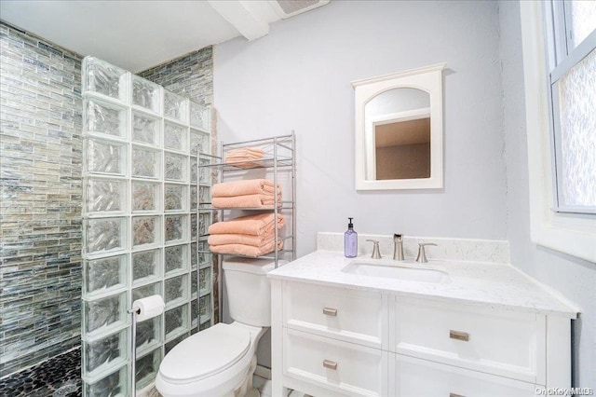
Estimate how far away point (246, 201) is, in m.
1.450
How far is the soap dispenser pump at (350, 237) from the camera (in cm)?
137.6
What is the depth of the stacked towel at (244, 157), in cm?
156.9
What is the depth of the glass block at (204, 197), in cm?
184.2
